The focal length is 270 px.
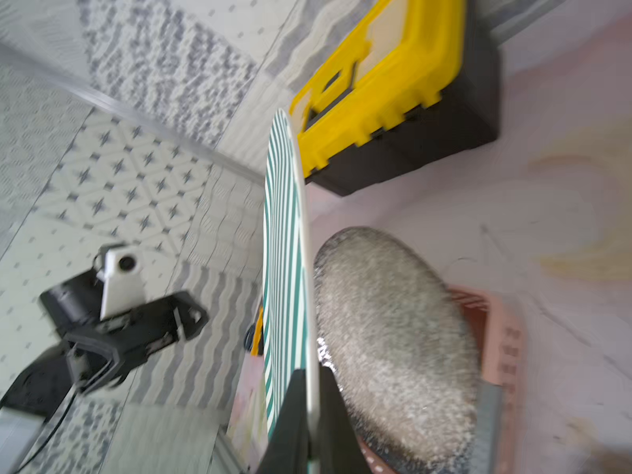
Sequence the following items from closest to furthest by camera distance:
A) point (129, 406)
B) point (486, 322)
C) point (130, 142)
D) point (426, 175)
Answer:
point (486, 322) < point (426, 175) < point (129, 406) < point (130, 142)

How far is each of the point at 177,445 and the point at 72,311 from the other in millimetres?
588

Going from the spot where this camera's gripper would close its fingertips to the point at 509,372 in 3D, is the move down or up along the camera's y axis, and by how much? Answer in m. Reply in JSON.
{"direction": "down", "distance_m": 0.055}

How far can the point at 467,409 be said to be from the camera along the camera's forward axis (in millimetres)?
242

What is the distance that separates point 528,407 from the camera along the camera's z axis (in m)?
0.25

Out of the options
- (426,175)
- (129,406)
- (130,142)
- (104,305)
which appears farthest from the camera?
(130,142)

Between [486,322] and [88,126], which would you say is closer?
[486,322]

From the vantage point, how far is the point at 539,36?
0.35 m

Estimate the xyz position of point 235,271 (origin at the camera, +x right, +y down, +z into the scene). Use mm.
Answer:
(-265, 105, 863)

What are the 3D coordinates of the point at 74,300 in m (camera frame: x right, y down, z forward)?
(-0.294, 0.072, 0.315)

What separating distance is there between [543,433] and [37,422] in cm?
57.0

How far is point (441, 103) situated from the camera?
0.29 metres

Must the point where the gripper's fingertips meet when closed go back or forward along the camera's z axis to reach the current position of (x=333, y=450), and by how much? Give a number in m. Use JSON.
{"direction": "back", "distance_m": 0.035}

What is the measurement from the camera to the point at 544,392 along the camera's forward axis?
0.24 m

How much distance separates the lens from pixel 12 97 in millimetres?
613

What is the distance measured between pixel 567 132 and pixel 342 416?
0.37 metres

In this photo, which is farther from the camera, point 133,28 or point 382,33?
point 133,28

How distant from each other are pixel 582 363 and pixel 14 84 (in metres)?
1.12

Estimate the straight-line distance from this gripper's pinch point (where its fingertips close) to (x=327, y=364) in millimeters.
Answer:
378

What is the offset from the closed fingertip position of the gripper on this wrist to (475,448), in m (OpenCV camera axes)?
(0.118, 0.095, 0.104)

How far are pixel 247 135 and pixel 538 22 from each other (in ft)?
2.11

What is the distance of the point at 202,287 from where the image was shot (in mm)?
797

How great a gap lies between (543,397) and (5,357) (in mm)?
926

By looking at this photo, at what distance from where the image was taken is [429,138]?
363mm

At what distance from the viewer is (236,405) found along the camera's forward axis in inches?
28.40

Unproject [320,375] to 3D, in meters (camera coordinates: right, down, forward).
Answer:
(0.001, 0.042, 0.087)

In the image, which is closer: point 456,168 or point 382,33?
point 382,33
